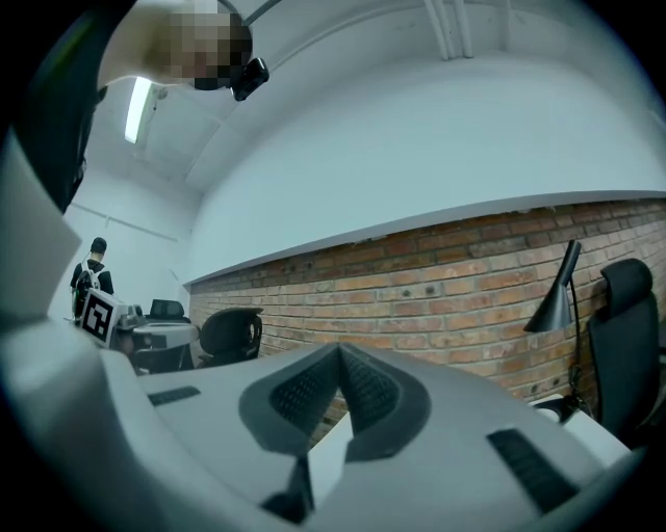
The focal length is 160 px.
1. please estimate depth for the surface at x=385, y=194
52.1 cm
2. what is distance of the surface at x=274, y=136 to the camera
125.6 cm
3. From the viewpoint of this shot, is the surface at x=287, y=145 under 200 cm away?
yes
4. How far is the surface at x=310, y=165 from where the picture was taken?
79.0 cm
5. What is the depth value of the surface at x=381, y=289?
60.1 cm
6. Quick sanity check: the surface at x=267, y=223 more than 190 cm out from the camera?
no
